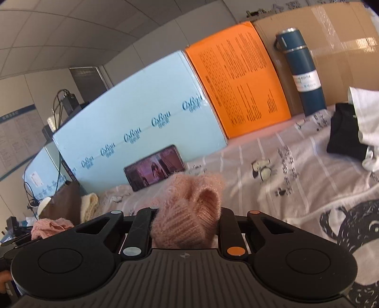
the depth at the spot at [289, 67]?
Looks like 13.9 inches.
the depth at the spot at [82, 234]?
Looks like 2.4 inches.
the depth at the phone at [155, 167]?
Looks like 18.2 inches.
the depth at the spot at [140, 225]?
Looks like 3.0 inches.
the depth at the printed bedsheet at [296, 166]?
Looks like 8.8 inches.
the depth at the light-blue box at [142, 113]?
Looks like 17.0 inches.
